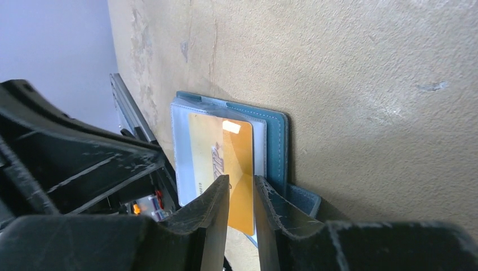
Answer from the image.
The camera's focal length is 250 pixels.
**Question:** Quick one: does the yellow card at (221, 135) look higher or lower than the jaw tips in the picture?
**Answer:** higher

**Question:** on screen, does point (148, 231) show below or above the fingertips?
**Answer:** below

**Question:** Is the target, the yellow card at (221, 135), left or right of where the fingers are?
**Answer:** left

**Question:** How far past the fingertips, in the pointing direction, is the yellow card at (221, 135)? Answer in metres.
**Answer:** 0.028

